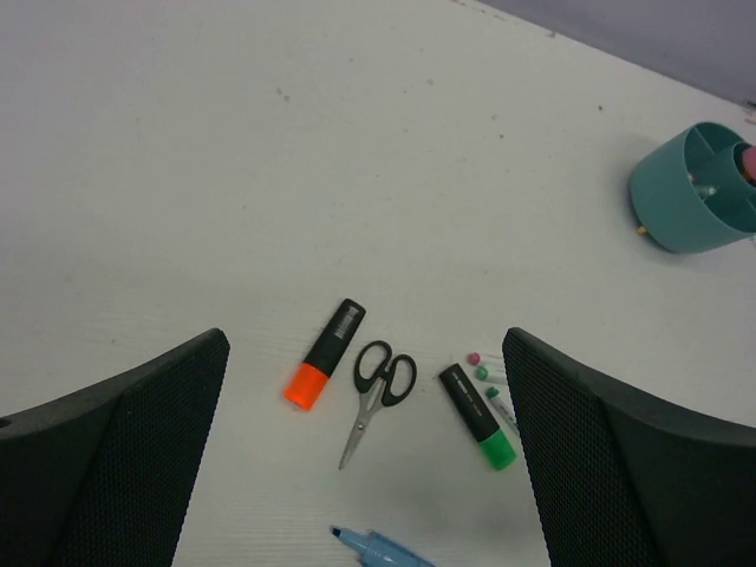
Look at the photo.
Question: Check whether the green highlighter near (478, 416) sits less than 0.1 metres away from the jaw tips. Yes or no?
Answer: no

